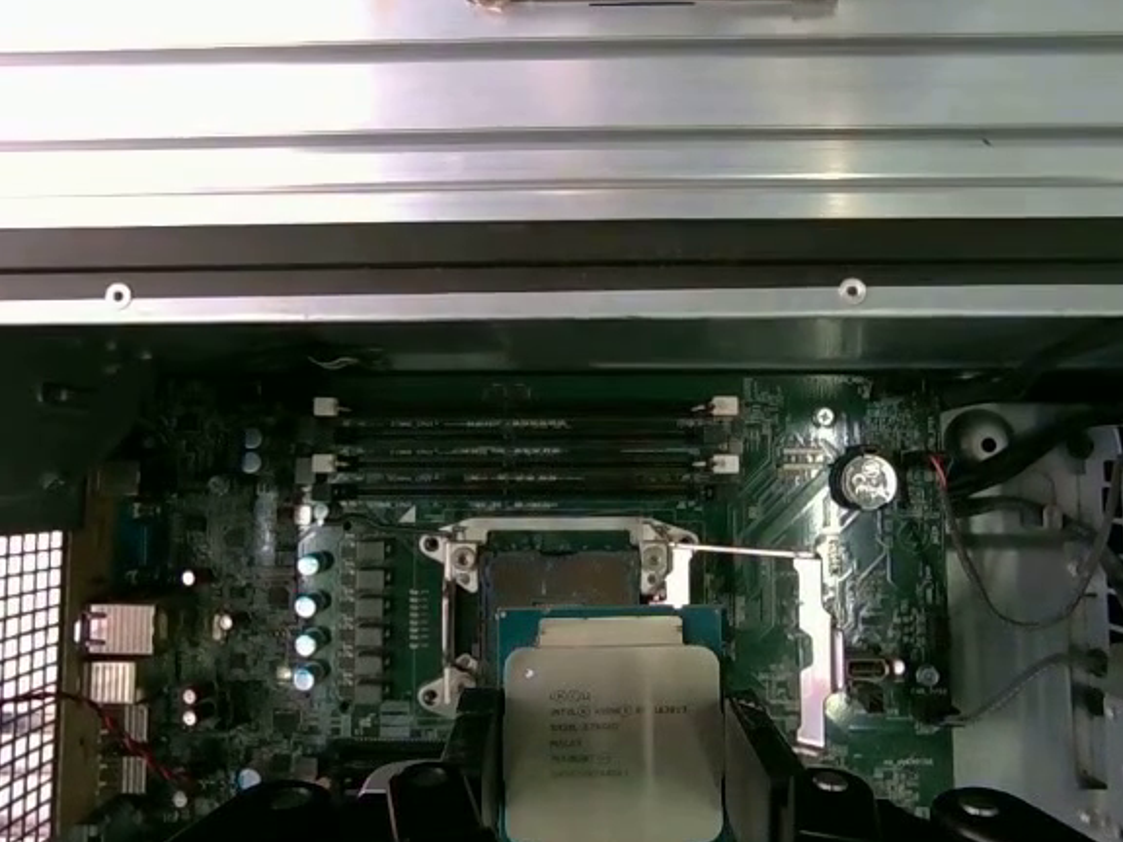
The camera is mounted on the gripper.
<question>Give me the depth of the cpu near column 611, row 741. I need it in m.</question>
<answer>The depth is 0.150 m.</answer>
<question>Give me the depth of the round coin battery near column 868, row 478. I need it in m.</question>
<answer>The depth is 0.281 m.</answer>
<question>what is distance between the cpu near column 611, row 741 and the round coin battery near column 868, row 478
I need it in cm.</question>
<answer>~17.2 cm</answer>
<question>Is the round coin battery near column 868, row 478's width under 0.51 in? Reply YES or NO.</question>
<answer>NO</answer>
